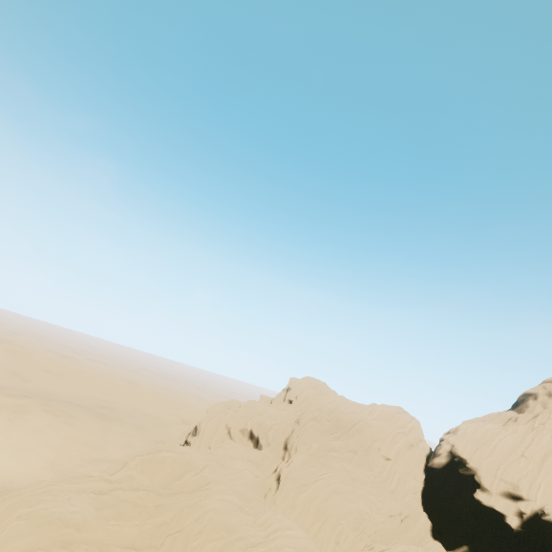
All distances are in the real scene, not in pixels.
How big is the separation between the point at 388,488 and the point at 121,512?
3456 centimetres

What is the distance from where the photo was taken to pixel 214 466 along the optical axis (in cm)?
3948

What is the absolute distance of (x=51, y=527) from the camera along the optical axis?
25.1m

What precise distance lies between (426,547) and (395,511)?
5.01 metres

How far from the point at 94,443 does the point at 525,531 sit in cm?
6898

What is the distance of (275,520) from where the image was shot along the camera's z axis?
32183 millimetres

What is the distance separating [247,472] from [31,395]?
5532 centimetres

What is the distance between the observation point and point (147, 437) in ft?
262

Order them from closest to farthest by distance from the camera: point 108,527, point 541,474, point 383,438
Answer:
point 108,527, point 541,474, point 383,438

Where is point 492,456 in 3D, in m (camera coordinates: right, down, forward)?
(27.84, 23.35, 38.49)

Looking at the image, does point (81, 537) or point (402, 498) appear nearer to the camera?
point (81, 537)

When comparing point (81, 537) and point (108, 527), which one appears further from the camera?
point (108, 527)

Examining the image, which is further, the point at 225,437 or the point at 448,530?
the point at 225,437

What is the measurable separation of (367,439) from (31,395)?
69.7 metres

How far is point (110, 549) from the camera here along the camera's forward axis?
1036 inches

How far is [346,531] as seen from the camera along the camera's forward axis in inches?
1380

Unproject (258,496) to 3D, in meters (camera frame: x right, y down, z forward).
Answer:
(-2.15, 28.12, 38.56)

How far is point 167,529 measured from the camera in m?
29.3

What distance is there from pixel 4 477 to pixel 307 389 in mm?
47675

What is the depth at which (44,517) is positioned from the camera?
25.7m

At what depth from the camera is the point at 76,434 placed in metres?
60.3

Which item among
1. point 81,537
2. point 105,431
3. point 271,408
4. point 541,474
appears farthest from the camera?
point 105,431

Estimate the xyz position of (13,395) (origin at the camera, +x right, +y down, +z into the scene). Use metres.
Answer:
(-51.94, 24.21, 61.67)
